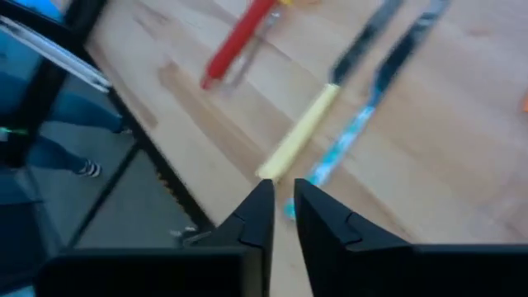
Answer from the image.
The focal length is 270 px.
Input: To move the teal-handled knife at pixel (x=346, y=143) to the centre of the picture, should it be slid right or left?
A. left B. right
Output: A
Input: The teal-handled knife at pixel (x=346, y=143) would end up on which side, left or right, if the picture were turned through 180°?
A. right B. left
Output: B
